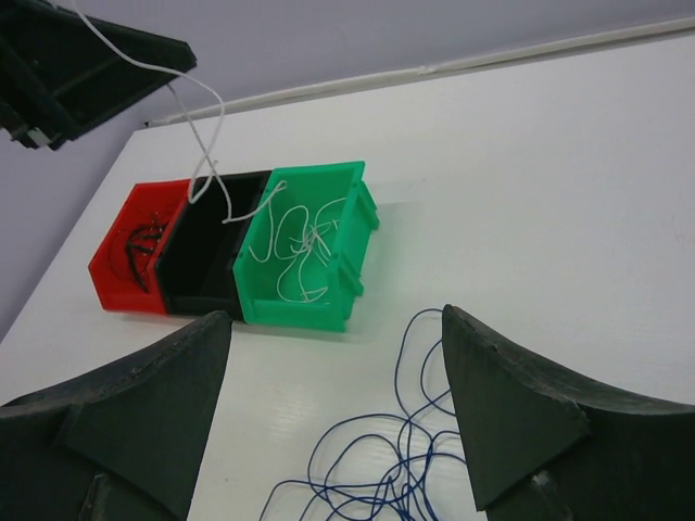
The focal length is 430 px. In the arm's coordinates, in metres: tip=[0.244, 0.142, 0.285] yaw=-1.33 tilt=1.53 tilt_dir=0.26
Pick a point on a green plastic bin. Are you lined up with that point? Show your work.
Green plastic bin: pixel (266, 299)
Where the gripper would land if lowered straight down: (468, 471)
Offset right in the image ≈ -0.189 m
Offset up in the image ≈ 0.190 m
Image right, in the arm's axes = (cos(yaw), sin(yaw)) = (cos(-1.33), sin(-1.33)) = (0.238, -0.971)
Image up, in the arm's axes = (-sin(yaw), cos(yaw)) = (0.971, 0.238)
Move = offset right × image right + offset up × image up = -0.189 × (0.238, -0.971) + 0.190 × (0.971, 0.238) = (0.140, 0.229) m
Target = tip + move = (0.244, 0.142) + (0.140, 0.229) = (0.384, 0.371) m
Length of the move = √(0.140² + 0.229²) = 0.268 m
Lined up (within 0.02 m)? 0.268 ≥ 0.02, so no
